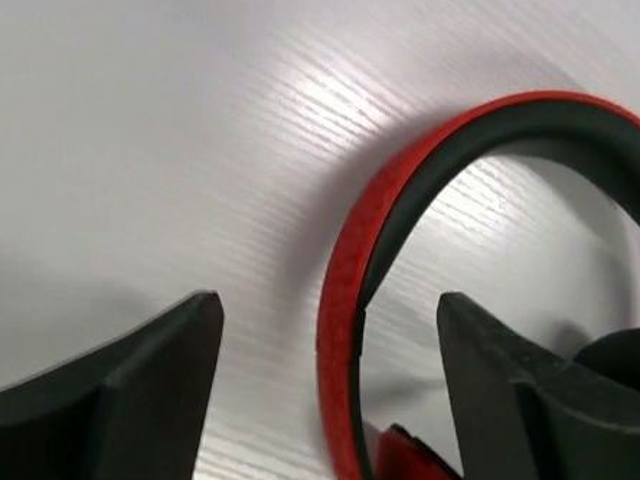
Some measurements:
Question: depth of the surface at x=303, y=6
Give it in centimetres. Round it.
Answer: Close to 20 cm.

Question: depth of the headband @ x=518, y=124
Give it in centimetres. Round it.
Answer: Close to 19 cm.

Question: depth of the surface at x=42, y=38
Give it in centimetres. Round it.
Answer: Close to 18 cm.

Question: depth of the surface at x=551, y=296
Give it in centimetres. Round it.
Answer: Close to 24 cm.

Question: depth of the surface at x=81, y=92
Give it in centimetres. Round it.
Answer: Close to 18 cm.

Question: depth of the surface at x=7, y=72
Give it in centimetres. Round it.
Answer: Close to 17 cm.

